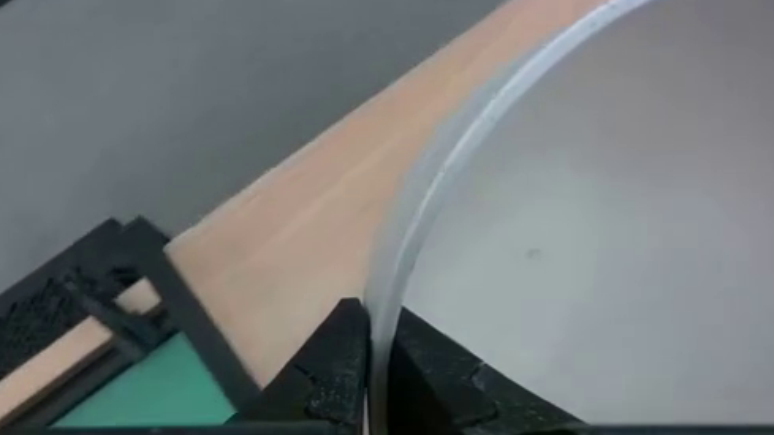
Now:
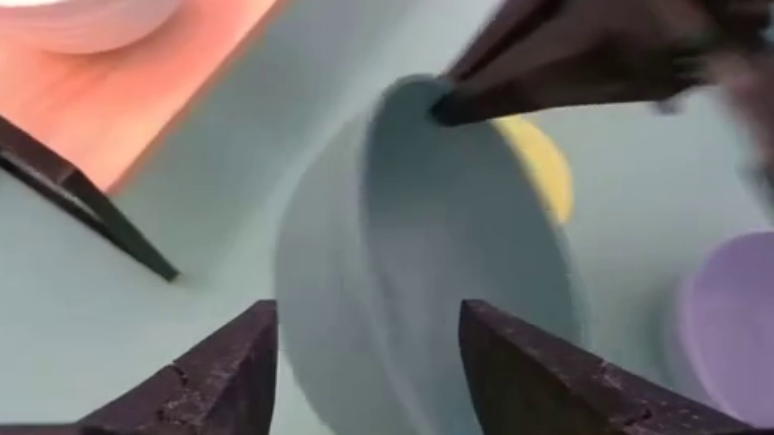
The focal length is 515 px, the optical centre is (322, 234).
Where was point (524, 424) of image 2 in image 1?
on the gripper
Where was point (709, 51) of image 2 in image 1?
out of view
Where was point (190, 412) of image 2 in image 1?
on the gripper
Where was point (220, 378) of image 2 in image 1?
on the gripper
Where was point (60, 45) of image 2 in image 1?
out of view
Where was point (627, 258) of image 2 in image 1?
out of view
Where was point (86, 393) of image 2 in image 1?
out of view
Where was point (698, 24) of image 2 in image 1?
out of view
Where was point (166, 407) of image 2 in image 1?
on the gripper
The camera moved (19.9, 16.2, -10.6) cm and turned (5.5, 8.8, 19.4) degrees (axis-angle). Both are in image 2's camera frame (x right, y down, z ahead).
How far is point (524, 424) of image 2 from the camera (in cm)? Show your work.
Same point in image 1: it moves with the camera, so can't triangulate
Depth by eye ≈ 7.9 cm
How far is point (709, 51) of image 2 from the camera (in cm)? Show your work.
Same point in image 1: out of view, so can't triangulate
Depth by eye ≈ 13.9 cm
